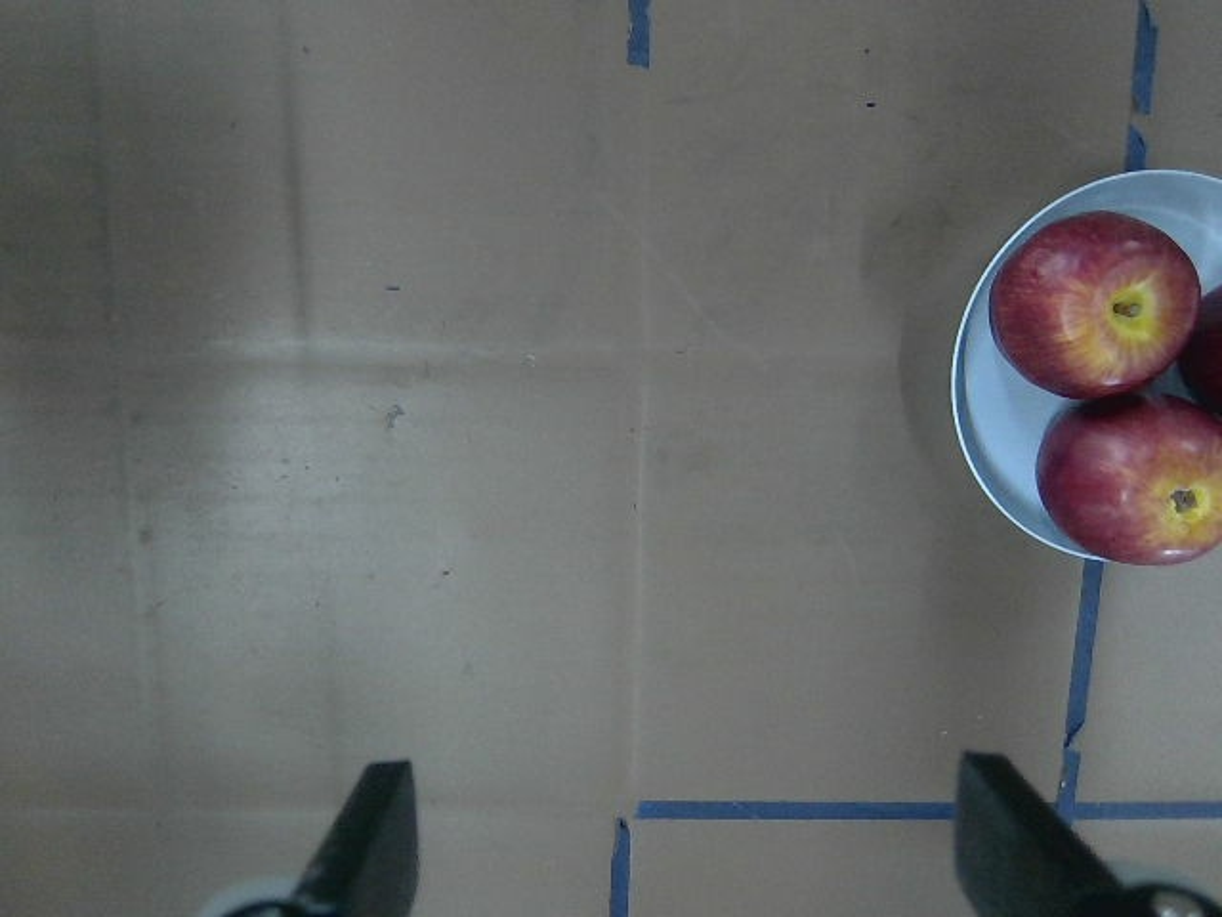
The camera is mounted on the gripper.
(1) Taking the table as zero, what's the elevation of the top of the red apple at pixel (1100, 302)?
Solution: 7.2 centimetres
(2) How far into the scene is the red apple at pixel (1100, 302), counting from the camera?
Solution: 35.7 centimetres
